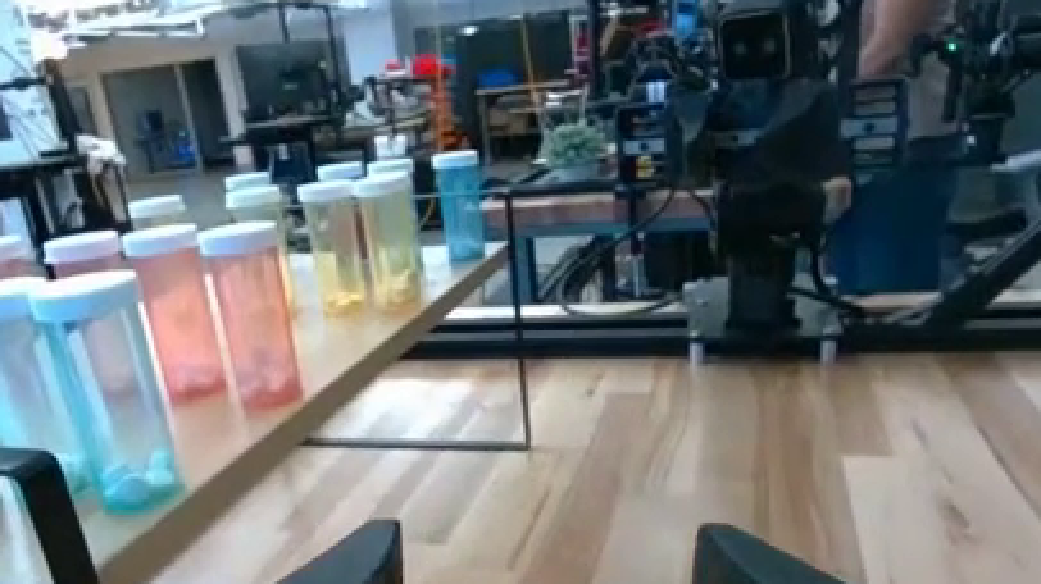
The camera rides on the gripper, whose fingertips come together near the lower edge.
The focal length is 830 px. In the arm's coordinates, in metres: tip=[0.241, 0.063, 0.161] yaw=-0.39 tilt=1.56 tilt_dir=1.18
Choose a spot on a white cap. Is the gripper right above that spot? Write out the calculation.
White cap: at (75, 298)
Where the gripper would land: below the picture
Gap right in the picture ~ -0.111 m
Gap up in the picture ~ 0.107 m
Picture right, in the arm's axes = (cos(yaw), sin(yaw)) = (cos(-0.39), sin(-0.39)) = (0.925, -0.380)
Picture up, in the arm's axes = (-sin(yaw), cos(yaw)) = (0.380, 0.925)
Move = gap right * picture right + gap up * picture up = -0.111 * (0.925, -0.380) + 0.107 * (0.380, 0.925) = (-0.062, 0.141) m
Goal = tip + move = (0.241, 0.063) + (-0.062, 0.141) = (0.179, 0.204) m
Distance to move = sqrt((-0.062)**2 + 0.141**2) = 0.154 m
Lined up (within 0.02 m)? 0.154 >= 0.02, so no
